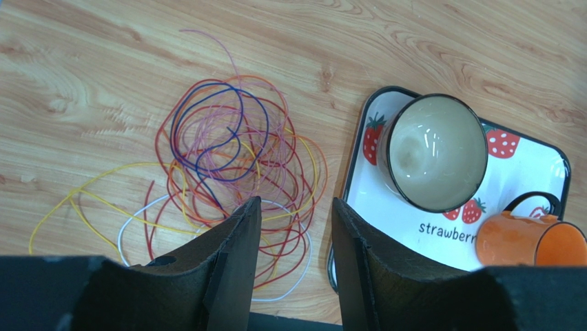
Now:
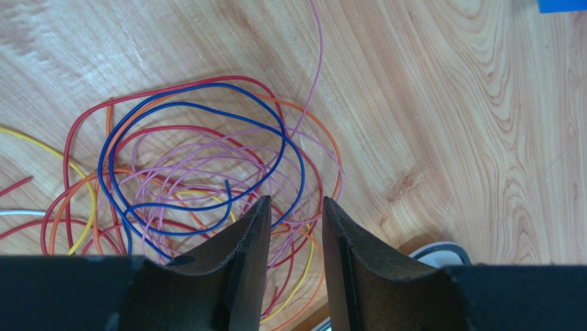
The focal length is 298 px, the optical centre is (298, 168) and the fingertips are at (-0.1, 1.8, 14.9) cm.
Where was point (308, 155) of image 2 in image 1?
[260, 97]
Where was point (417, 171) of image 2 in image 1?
[326, 67]
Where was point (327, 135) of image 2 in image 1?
[262, 80]
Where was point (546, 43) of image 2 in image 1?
out of view
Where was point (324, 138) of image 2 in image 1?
[261, 83]
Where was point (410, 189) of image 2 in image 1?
[332, 78]
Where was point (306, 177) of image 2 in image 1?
[267, 107]
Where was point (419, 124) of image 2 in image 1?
[303, 45]
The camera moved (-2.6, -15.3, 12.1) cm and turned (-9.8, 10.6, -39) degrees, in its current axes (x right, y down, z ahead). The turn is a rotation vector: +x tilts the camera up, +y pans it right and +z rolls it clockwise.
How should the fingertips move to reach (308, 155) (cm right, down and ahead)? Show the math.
In image 1: (260, 97)
Lens distortion: small
Without the rotation = (260, 97) rotated by (9.8, -10.6, 39) degrees = (279, 13)
Disparity in y = 13 - 155 = -142 px
Pixels from centre = 13 - 168 = -155 px
Depth = (focal length * move down - pixels from centre * move ahead) / disparity = (298 * (-15.3) - (-155) * 12.1) / (-142) = (-4559.4 - (-1875.5)) / (-142) = -2683.9 / (-142) = 18.9 cm
Right of the camera = (x - centre x) * depth / focal length = (308 - 298) * 18.9 / 298 = 0.6 cm
Down from the camera = (y - centre y) * depth / focal length = (155 - 168) * 18.9 / 298 = -0.8 cm
Offset = (right, down, depth) - fingertips = (0.6, -0.8, 18.9) - (-0.1, 1.8, 14.9) = (0.7, -2.6, 4.0) cm
Would closing now pinch that exact spot? no
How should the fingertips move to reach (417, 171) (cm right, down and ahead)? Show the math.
In image 1: (326, 67)
Lens distortion: small
Without the rotation = (326, 67) rotated by (9.8, -10.6, 39) degrees = (352, 38)
Disparity in y = 38 - 171 = -133 px
Pixels from centre = 38 - 168 = -130 px
Depth = (focal length * move down - pixels from centre * move ahead) / disparity = (298 * (-15.3) - (-130) * 12.1) / (-133) = (-4559.4 - (-1573)) / (-133) = -2986.4 / (-133) = 22.5 cm
Right of the camera = (x - centre x) * depth / focal length = (417 - 298) * 22.5 / 298 = 9.0 cm
Down from the camera = (y - centre y) * depth / focal length = (171 - 168) * 22.5 / 298 = 0.2 cm
Offset = (right, down, depth) - fingertips = (9.0, 0.2, 22.5) - (-0.1, 1.8, 14.9) = (9.1, -1.6, 7.6) cm
Would closing now pinch that exact spot? no
